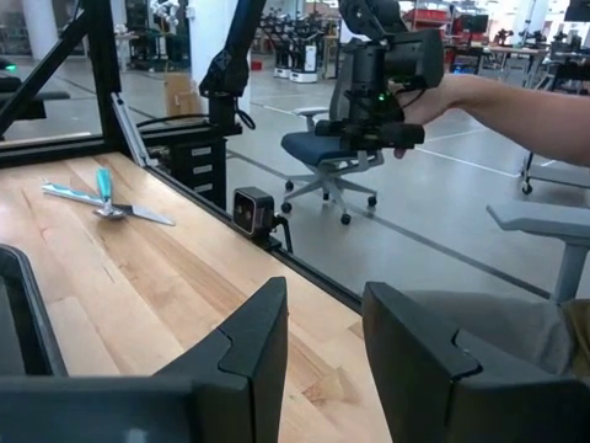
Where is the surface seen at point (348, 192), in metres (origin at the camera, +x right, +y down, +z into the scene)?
(0.329, -0.178, 2.466)

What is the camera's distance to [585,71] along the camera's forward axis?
248.2 centimetres

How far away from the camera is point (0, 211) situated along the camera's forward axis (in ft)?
1.641

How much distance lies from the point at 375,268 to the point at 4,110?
4.710 ft

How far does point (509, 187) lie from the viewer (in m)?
2.699

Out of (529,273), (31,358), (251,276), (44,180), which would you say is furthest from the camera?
(529,273)

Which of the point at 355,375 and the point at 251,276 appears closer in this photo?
the point at 355,375

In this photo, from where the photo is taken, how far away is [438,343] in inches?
2.69

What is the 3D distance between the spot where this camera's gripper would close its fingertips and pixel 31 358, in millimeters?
287

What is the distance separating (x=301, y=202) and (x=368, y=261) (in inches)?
25.68

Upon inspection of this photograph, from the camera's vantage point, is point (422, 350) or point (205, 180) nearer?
point (422, 350)

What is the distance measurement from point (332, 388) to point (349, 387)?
1.3 cm

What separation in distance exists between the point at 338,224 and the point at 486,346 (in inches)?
79.01

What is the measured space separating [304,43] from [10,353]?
4590mm

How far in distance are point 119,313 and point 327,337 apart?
0.603 feet

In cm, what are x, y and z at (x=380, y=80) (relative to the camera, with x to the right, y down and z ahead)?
(9.2, -15.2, 43.0)

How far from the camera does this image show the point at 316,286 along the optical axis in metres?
0.406

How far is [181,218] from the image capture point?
51.7 centimetres

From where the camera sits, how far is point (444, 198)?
2462 millimetres

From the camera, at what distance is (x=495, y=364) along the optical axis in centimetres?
6.1

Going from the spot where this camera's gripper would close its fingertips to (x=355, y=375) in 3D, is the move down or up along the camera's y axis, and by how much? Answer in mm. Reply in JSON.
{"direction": "down", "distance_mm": 98}

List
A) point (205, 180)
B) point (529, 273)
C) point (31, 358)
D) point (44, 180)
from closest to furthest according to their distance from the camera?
point (31, 358), point (44, 180), point (205, 180), point (529, 273)

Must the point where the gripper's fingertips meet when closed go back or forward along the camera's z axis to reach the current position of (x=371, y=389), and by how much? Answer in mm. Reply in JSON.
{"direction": "forward", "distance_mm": 185}

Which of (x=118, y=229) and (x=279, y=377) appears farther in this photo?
(x=118, y=229)

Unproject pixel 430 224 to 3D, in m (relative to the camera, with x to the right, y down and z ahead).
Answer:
(0.725, 0.017, 2.135)

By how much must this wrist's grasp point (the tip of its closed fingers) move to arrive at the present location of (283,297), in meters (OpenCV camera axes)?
(-0.011, -0.003, -0.017)

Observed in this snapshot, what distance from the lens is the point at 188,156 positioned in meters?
0.816
